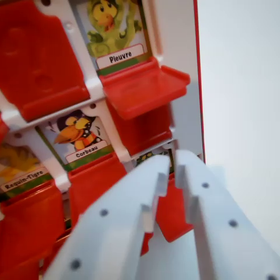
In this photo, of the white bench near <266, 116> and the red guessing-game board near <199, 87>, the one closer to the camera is the red guessing-game board.
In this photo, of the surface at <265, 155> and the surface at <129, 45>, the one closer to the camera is the surface at <129, 45>.
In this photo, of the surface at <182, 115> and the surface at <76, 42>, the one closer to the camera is the surface at <76, 42>.
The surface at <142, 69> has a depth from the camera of 8.2cm.
